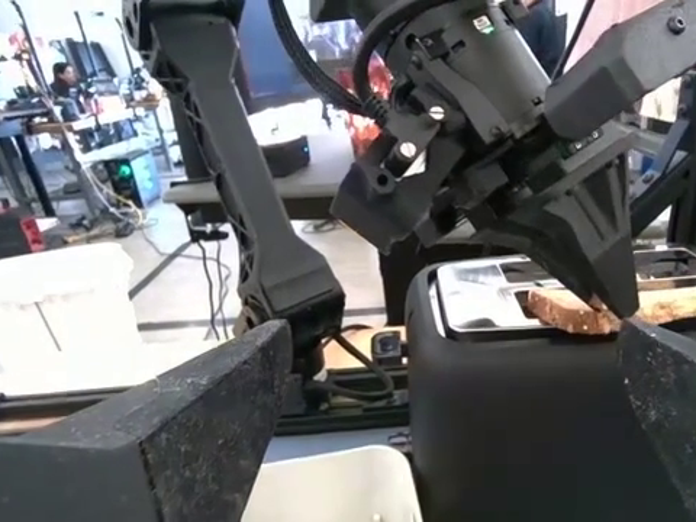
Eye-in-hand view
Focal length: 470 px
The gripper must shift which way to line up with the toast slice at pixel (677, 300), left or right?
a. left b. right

b

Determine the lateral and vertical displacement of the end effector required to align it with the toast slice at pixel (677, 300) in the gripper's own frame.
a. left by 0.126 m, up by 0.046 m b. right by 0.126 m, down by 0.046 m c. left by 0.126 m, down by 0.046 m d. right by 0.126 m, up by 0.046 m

b

